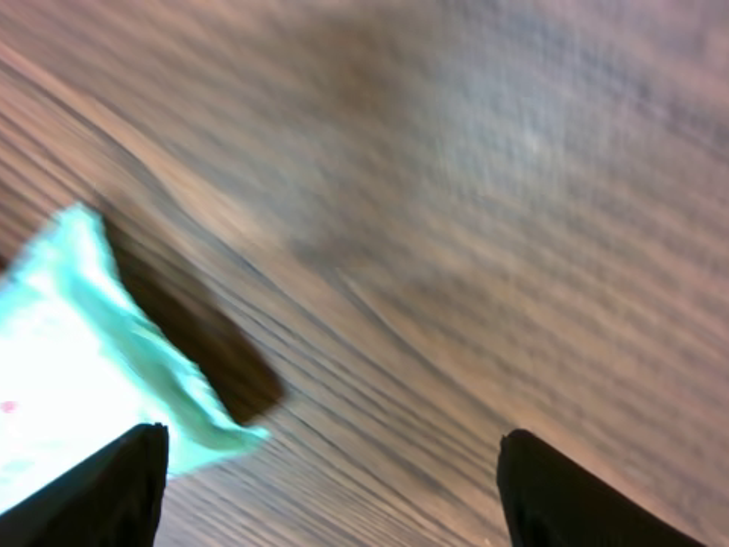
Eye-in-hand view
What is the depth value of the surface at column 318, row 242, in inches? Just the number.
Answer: 5.5
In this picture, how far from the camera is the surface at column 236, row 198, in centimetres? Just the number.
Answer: 13.6
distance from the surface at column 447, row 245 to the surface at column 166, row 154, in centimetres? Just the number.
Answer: 8.2
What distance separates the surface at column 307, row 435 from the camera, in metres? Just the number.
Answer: 0.156
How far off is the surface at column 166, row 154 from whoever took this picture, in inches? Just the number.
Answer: 5.2
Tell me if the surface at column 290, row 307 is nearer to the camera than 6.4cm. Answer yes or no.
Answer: No
